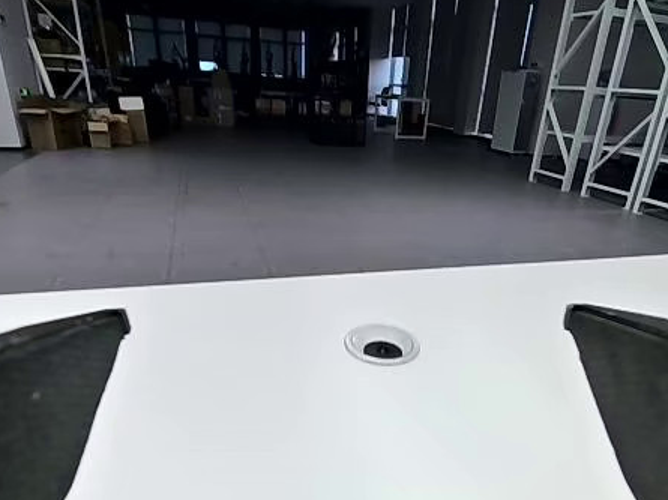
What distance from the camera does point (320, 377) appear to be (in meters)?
0.34

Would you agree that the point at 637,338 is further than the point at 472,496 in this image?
No

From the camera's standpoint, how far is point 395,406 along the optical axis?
0.31 m

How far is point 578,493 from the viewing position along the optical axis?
0.778 feet

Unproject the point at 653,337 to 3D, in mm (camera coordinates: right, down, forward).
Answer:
(49, 13, 64)

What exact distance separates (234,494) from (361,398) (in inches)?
4.35

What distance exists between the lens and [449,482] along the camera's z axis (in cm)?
24.7

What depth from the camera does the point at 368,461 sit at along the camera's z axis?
0.861 ft

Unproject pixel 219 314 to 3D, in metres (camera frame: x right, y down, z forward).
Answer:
(-0.105, 0.061, 0.427)

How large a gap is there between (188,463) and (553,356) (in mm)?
299

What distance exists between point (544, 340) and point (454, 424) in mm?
157

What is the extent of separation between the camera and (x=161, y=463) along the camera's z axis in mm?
264

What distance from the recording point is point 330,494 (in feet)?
0.79

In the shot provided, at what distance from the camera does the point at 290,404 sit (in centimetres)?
31.4

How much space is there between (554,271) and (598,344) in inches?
20.27

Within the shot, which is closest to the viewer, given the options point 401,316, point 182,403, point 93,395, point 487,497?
point 93,395

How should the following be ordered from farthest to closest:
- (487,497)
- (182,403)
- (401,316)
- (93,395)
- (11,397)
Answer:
(401,316) → (182,403) → (487,497) → (93,395) → (11,397)

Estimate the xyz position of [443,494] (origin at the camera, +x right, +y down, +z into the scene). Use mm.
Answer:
(62, 139, 239)

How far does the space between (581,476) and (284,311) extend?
283mm

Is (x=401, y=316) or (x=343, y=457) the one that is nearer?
(x=343, y=457)

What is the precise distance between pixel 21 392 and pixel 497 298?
46.3 centimetres

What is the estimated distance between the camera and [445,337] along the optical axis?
15.68 inches

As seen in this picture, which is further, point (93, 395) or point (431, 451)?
point (431, 451)
